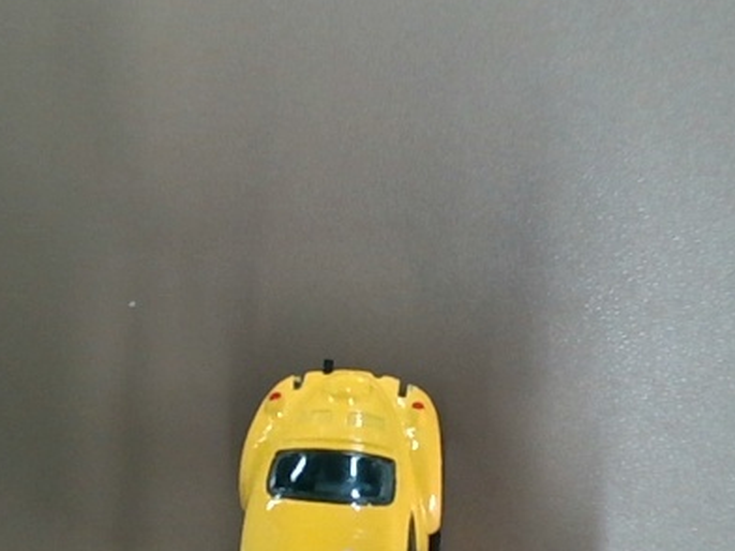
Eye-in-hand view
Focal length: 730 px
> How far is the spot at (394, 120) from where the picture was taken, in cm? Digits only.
17.6
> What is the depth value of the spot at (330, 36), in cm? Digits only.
18.0
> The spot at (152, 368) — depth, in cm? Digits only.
18.1
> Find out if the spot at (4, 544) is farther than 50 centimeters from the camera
no
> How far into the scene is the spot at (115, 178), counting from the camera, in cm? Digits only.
18.6
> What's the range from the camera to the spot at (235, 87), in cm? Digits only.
18.3
